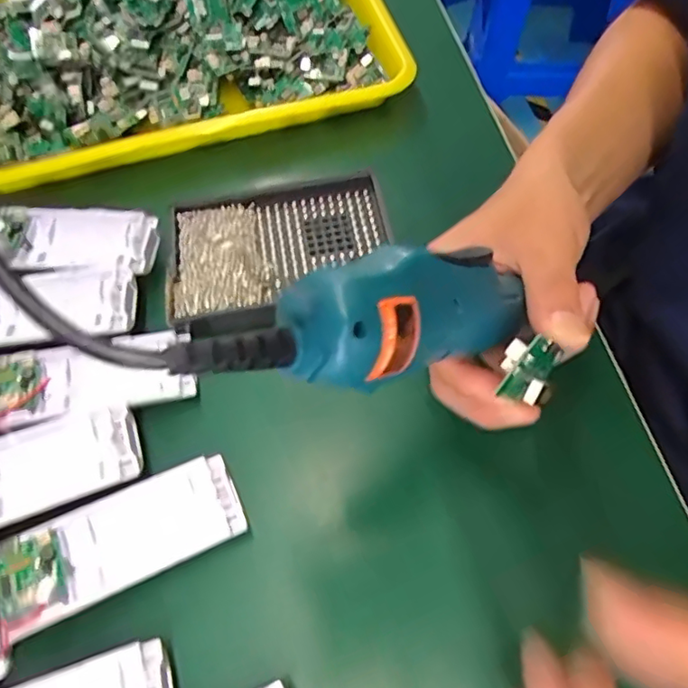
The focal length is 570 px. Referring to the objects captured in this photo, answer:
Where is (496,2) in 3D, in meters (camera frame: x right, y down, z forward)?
(0.314, -0.706, 1.139)

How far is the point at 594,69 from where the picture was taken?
0.367 meters

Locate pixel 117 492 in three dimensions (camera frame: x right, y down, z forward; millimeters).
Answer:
(-109, 71, 276)

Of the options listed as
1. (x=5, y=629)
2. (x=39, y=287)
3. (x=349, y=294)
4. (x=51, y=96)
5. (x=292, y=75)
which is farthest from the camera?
(x=292, y=75)

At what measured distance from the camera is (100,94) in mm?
402

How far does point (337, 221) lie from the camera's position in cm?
36.0

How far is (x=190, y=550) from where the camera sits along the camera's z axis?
0.265 metres

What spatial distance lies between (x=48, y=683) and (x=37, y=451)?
103mm

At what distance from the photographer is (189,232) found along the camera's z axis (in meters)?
0.356

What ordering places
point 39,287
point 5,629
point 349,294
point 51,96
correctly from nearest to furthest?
point 349,294 < point 5,629 < point 39,287 < point 51,96

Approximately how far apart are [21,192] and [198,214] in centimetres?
12.6

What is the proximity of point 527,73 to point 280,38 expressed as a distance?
3.495 ft

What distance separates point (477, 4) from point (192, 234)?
1288 mm

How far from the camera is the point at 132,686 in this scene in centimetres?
24.4

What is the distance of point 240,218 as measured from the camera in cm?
36.1

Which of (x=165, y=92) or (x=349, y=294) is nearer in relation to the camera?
(x=349, y=294)

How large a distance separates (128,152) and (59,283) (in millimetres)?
109

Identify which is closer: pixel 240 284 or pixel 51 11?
pixel 240 284

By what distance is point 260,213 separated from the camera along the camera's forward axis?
1.190 feet

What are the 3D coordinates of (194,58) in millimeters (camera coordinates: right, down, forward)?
(-114, -218, 423)

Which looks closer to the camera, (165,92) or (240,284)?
(240,284)

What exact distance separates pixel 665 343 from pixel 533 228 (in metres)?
0.185

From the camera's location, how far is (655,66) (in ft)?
1.078
